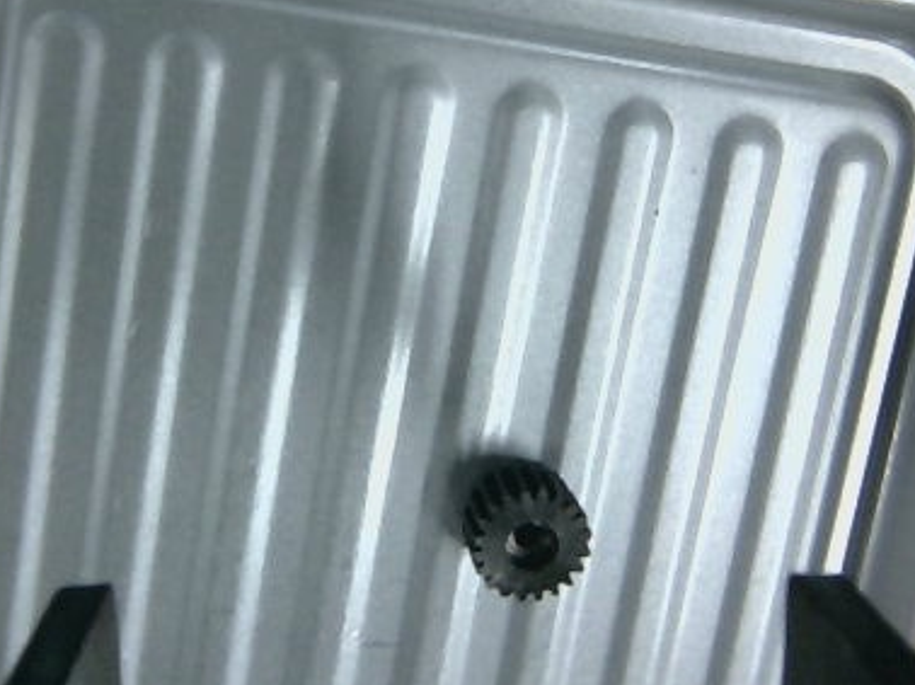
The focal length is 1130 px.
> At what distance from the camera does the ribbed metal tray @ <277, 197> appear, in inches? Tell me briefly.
The camera sees the ribbed metal tray @ <277, 197> at a depth of 7.7 in.
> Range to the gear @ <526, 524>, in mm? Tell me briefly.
The range from the camera to the gear @ <526, 524> is 198 mm.
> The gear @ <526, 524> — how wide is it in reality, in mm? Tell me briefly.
The gear @ <526, 524> is roughly 20 mm across.
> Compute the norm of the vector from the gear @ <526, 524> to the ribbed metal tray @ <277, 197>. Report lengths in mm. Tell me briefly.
The ribbed metal tray @ <277, 197> lies at a distance from the gear @ <526, 524> of about 72 mm.
